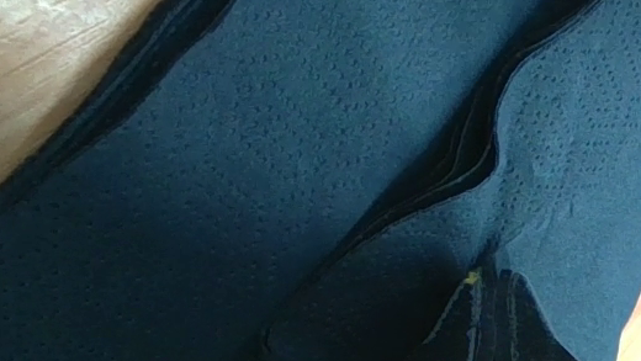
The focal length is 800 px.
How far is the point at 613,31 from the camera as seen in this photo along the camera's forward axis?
0.129 metres

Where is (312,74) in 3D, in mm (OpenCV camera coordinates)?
(-1, -13, 100)

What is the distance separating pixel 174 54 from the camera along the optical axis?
88 millimetres

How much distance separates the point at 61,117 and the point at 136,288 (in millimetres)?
23

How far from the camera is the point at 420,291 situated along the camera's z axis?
0.130 metres

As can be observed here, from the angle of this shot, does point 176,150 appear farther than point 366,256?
No

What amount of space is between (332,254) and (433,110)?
0.026 metres

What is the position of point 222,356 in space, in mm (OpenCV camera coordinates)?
(-12, 23, 111)

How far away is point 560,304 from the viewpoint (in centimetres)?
16.8

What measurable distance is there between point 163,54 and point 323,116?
24mm

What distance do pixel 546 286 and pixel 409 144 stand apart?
0.061 m

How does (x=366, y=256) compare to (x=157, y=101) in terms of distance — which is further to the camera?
(x=366, y=256)

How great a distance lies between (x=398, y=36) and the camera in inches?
4.20

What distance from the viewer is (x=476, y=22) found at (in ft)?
0.377

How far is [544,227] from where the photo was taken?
0.480 feet

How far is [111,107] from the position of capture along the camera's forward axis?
86mm

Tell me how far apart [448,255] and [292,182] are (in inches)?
1.45

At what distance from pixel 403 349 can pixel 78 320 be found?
0.056 m

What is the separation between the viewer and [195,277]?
10.3 cm

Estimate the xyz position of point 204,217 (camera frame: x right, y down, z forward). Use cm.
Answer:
(-1.3, 0.4, 9.9)
